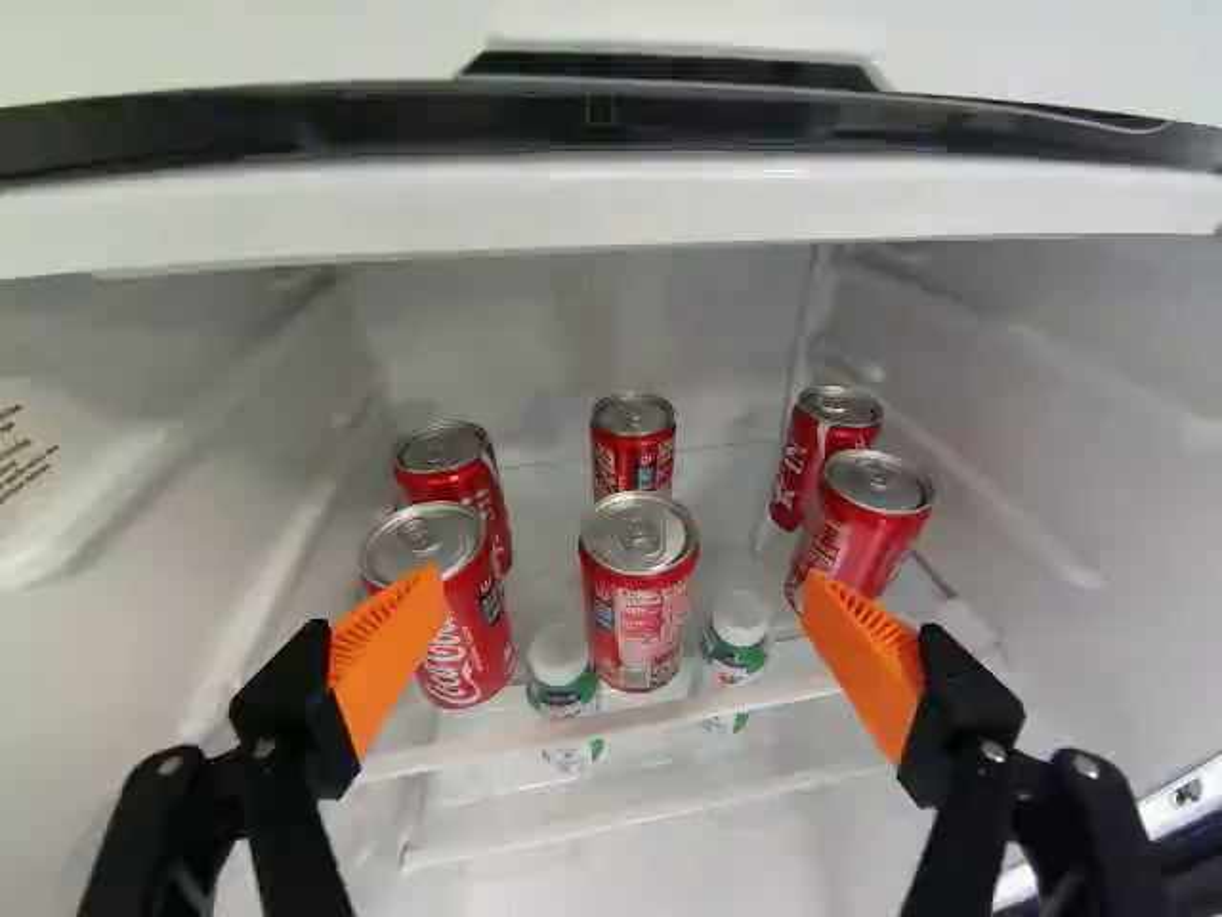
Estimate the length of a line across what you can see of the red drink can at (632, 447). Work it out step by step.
Real size: about 5.3 cm
Edge pixels: (590, 447), (673, 447)
Apparent size = 673 - 590 = 83 px
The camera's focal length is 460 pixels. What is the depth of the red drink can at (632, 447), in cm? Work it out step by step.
Distance = focal length * real size / apparent size = 460 * 5.3 / 83 = 29.4 cm
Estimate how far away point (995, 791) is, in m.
0.094
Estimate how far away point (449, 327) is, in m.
0.371
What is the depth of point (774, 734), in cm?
40.7
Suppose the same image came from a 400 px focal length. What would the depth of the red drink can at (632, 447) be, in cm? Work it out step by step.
Distance = focal length * real size / apparent size = 400 * 5.3 / 83 = 25.5 cm
